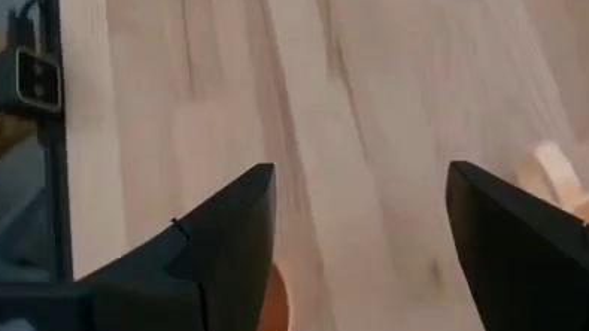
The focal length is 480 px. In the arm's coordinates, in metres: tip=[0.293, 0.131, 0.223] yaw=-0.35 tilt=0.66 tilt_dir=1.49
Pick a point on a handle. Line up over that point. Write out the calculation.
Handle: pixel (547, 179)
Going straight down, the gripper lands at: (398, 217)
Error right in the image ≈ 0.081 m
Error up in the image ≈ 0.016 m
Image right, in the arm's axes = (cos(yaw), sin(yaw)) = (cos(-0.35), sin(-0.35)) = (0.939, -0.343)
Image up, in the arm's axes = (-sin(yaw), cos(yaw)) = (0.343, 0.939)
Move = error right * image right + error up * image up = 0.081 * (0.939, -0.343) + 0.016 * (0.343, 0.939) = (0.082, -0.013) m
Goal = tip + move = (0.293, 0.131) + (0.082, -0.013) = (0.375, 0.118) m
Distance to move = sqrt(0.082^2 + (-0.013)^2) = 0.083 m
Already lined up (within 0.02 m)? 0.083 >= 0.02, so no
